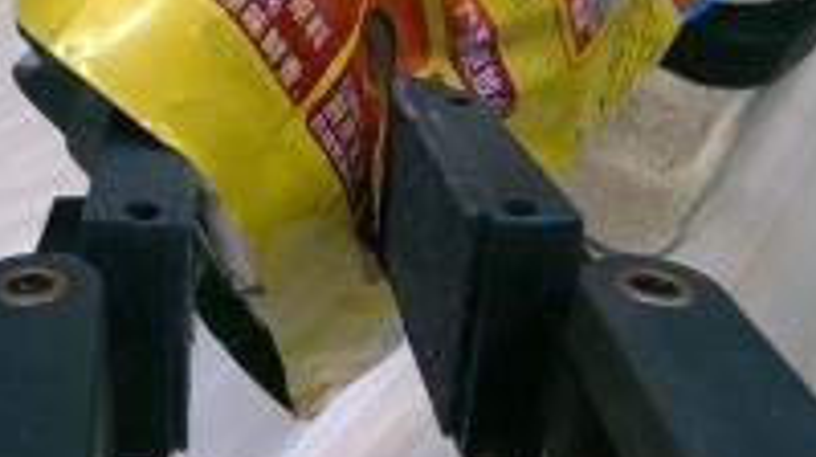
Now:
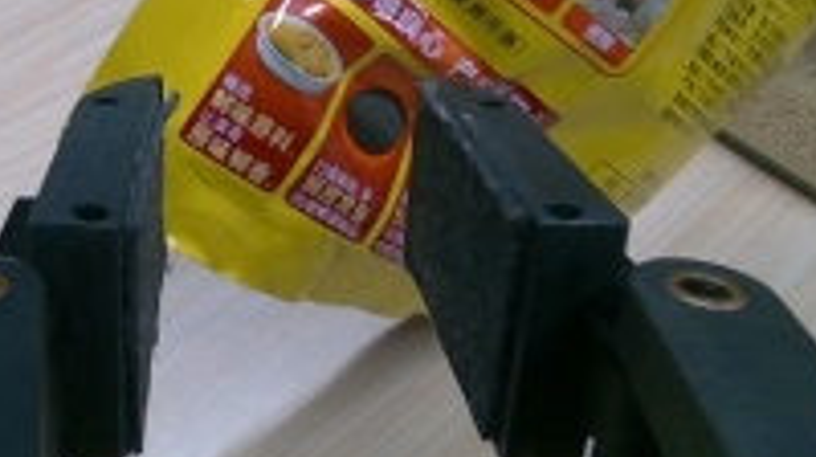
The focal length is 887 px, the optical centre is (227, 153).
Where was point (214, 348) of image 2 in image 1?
out of view
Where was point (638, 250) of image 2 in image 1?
hidden
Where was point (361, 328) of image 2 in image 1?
hidden
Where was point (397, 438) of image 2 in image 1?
out of view
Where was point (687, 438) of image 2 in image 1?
on the gripper
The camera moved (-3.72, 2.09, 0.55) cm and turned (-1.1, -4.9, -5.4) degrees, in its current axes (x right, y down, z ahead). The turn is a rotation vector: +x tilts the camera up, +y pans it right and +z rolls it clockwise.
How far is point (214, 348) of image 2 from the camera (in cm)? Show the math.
Same point in image 1: out of view, so can't triangulate
Estimated depth ≈ 20.2 cm
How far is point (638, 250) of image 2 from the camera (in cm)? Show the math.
Same point in image 1: hidden, so can't triangulate
Estimated depth ≈ 22.8 cm
